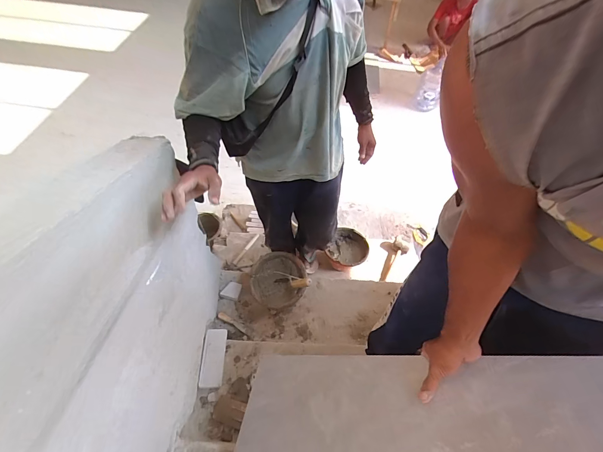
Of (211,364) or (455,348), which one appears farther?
(211,364)

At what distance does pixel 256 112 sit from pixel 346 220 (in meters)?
1.359

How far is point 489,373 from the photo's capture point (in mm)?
531

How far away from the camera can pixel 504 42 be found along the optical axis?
167 mm

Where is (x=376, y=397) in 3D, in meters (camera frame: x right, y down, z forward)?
(0.155, 0.353, 0.626)

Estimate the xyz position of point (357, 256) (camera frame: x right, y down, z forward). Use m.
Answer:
(0.300, 0.162, 1.620)

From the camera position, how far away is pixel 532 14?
0.517 ft

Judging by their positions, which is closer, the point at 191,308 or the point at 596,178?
the point at 596,178

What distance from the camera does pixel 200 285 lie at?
1.031 m

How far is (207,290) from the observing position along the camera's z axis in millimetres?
1119

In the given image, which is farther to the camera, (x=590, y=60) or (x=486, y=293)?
(x=486, y=293)

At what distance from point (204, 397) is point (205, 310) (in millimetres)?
285

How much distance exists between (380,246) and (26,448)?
5.484 ft

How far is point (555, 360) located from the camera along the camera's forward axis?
0.486 m

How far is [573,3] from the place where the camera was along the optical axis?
14.7 centimetres

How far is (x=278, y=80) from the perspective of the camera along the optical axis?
74.0cm

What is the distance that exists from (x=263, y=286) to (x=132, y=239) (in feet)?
2.635

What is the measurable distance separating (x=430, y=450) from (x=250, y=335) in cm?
93.7

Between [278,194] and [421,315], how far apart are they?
632 mm

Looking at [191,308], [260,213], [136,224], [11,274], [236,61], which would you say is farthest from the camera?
[260,213]

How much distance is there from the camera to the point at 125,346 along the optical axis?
21.21 inches

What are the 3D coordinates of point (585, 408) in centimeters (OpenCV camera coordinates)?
(40.8, 26.3, 43.6)

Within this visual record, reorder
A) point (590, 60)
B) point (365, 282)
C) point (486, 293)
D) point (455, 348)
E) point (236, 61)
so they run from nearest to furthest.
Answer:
1. point (590, 60)
2. point (486, 293)
3. point (455, 348)
4. point (236, 61)
5. point (365, 282)
